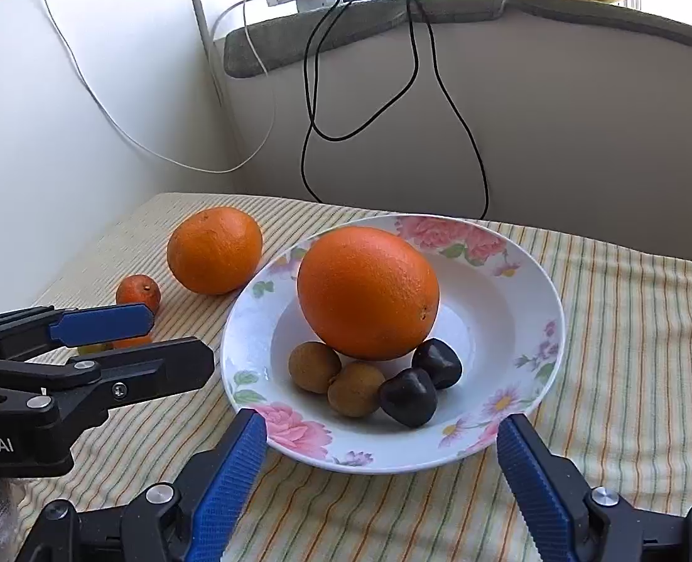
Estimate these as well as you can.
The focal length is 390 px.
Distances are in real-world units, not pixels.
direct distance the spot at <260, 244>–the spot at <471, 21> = 32.2 centimeters
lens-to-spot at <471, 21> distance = 33.2 centimeters
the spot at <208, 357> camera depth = 13.4 centimeters
